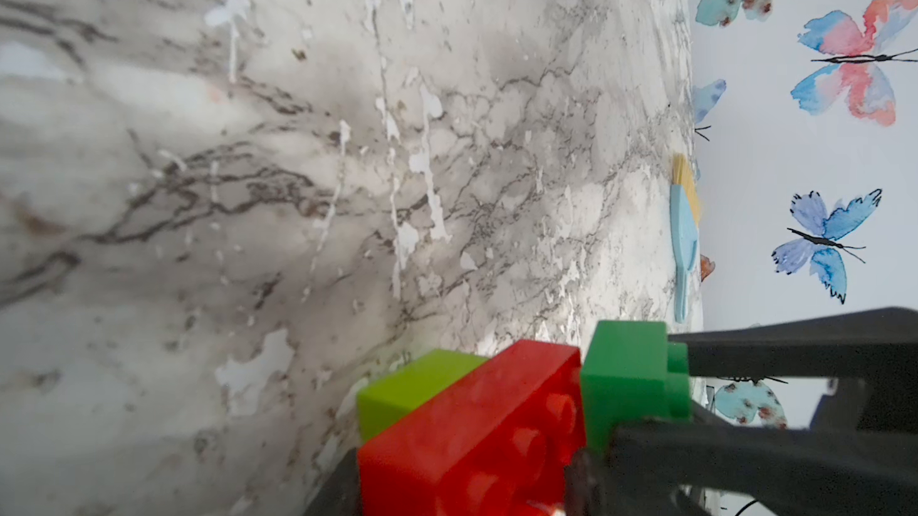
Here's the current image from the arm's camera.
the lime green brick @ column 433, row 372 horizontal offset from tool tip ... left by 0.7 cm
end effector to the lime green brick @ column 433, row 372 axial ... 1.4 cm
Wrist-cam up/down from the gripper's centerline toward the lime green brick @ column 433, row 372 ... up
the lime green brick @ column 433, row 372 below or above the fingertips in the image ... above
